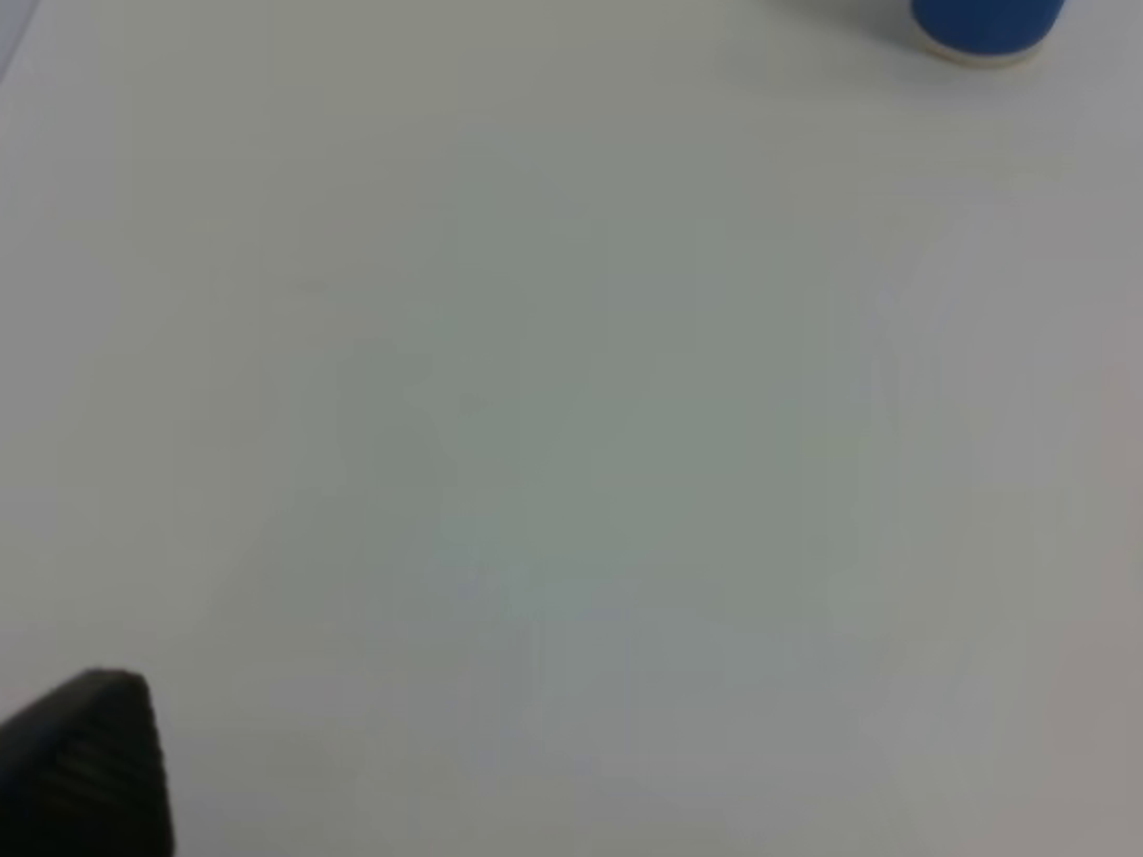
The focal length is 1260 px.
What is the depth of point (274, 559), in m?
0.352
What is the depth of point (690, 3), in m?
0.495
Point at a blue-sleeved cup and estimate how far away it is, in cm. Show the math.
Pixel: (983, 5)
Opposite edges: (912, 8), (1060, 8)
Span in the image = 1060 − 912 = 148 px
Physical span ≈ 5.0 cm
Depth = focal length × physical span ÷ span in the image = 1260 × 5.0 ÷ 148 = 42.6 cm
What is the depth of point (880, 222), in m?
0.425
